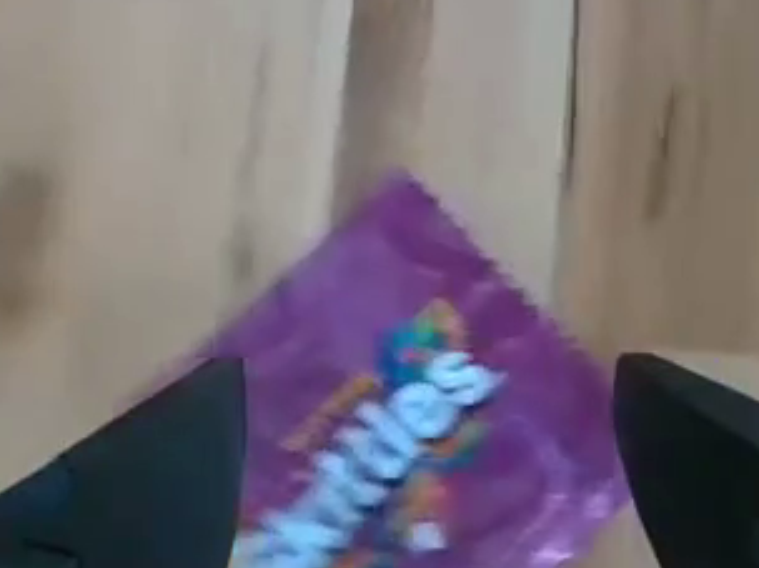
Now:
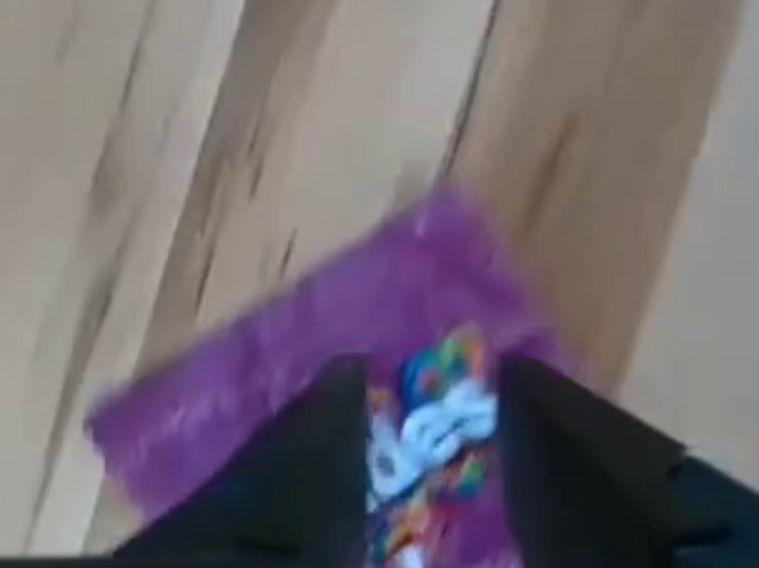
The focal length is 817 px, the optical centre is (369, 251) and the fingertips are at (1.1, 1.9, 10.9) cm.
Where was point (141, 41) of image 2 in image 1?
[256, 126]
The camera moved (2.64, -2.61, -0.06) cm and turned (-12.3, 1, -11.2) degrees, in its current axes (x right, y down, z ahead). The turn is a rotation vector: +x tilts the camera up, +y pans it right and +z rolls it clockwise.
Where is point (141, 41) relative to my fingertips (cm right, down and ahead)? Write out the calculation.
Match in image 1: (256, 126)
Lens distortion: small
Corrected for the turn = (256, 126) rotated by (12.3, -1, 11.2) degrees = (280, -85)
Disparity in x = 280 - 141 = 139 px
Pixels from centre = 280 - 369 = -89 px
Depth = (focal length * move right - pixels from centre * move ahead) / disparity = (817 * 2.64 - (-89) * (-0.06)) / 139 = (2156.88 - 5.34) / 139 = 2151.54 / 139 = 15.5 cm
Right of the camera = (x - centre x) * depth / focal length = (141 - 369) * 15.5 / 817 = -4.3 cm
Down from the camera = (y - centre y) * depth / focal length = (41 - 251) * 15.5 / 817 = -4.0 cm
From the fingertips = (right, down, depth) - fingertips = (-4.3, -4.0, 15.5) - (1.1, 1.9, 10.9) = (-5.4, -5.9, 4.6) cm
If I closed now, would that point be between the fingertips? no
